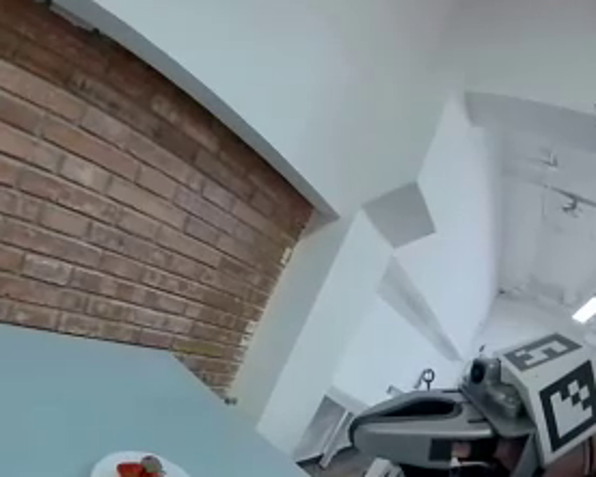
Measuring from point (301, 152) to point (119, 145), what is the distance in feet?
1.582

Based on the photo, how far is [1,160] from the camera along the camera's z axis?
53.7 cm

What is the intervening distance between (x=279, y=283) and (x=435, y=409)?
1024 millimetres

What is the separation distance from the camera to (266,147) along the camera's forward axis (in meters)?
0.918

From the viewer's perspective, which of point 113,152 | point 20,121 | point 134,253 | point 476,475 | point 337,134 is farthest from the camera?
point 337,134

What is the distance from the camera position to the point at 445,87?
3.967 ft

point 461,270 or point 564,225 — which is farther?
point 564,225

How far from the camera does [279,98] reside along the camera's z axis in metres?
0.877

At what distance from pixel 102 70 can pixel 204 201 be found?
421 millimetres

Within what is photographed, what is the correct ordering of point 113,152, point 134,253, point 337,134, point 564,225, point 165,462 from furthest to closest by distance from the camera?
point 564,225 > point 337,134 > point 134,253 > point 113,152 > point 165,462

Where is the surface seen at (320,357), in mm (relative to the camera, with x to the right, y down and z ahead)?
(95, 461, 1226)

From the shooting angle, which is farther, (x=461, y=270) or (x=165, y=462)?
(x=461, y=270)

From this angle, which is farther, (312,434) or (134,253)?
(312,434)

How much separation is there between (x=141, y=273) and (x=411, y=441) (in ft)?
2.635

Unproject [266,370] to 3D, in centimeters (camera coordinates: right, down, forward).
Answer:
(-11.2, 47.0, 110.4)

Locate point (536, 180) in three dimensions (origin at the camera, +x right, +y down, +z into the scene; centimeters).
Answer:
(231.9, -71.3, 301.1)

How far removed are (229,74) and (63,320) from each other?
69.7 centimetres

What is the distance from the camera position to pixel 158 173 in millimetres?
816

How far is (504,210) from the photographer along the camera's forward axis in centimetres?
374.9

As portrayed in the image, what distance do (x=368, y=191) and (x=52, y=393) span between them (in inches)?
43.10

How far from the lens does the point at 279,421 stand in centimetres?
112.8

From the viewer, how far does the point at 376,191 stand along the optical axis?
46.18 inches

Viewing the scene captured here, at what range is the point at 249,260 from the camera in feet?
3.642
